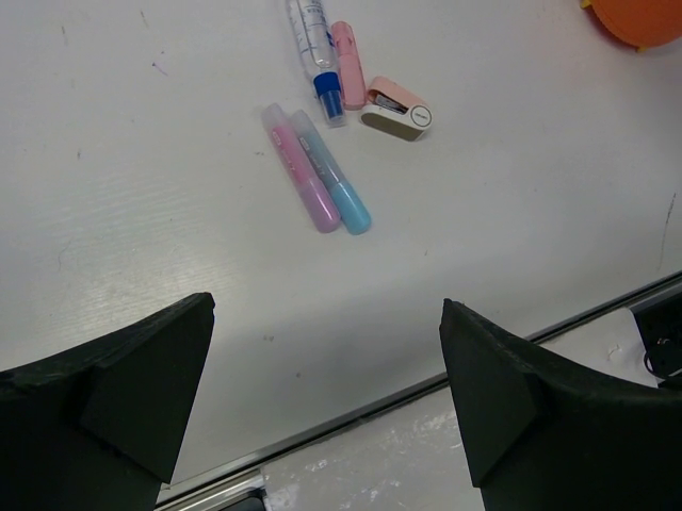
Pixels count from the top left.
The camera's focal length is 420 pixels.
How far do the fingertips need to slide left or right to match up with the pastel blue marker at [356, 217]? Right 0.018 m
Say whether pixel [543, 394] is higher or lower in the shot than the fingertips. Lower
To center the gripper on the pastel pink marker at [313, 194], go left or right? Left
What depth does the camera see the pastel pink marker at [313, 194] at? 0.357 m
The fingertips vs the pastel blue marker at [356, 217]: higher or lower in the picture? Lower
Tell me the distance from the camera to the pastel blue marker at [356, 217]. 0.364 m
